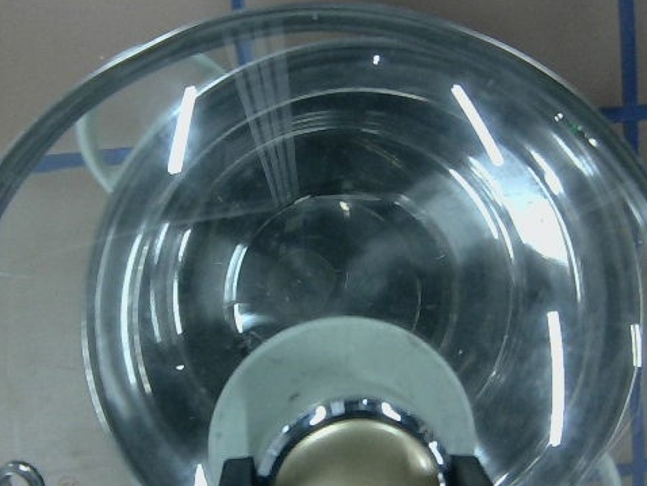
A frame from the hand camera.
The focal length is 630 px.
> Is it pixel (627, 10) or pixel (362, 229) that's closer to the camera?
pixel (362, 229)
> I'd like the distance from the camera to pixel (330, 410). Use cm.
roughly 14.5cm
> How far do you reckon pixel (332, 41) is from pixel (362, 229), in cm?
roughly 11.0cm
> Assess if pixel (332, 41) is at a larger distance from the camera than pixel (455, 398). Answer yes or no.
yes
> which one is more distant pixel (417, 35) or pixel (58, 26)
pixel (58, 26)
> Distance from pixel (455, 398) to pixel (330, 410), in cm?
roughly 3.9cm
